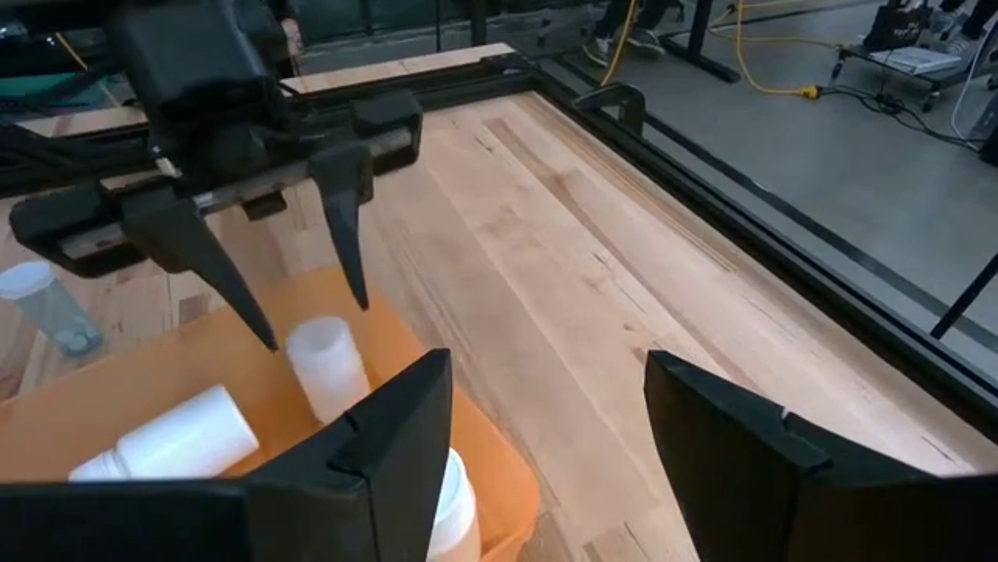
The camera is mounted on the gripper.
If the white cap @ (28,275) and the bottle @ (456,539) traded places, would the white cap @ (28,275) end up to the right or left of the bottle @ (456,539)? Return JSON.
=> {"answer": "right"}
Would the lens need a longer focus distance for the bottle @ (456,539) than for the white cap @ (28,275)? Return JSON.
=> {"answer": "no"}
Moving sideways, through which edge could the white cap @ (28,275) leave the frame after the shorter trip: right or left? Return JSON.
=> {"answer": "left"}
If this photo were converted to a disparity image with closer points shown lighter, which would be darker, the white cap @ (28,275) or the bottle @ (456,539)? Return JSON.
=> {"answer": "the white cap"}
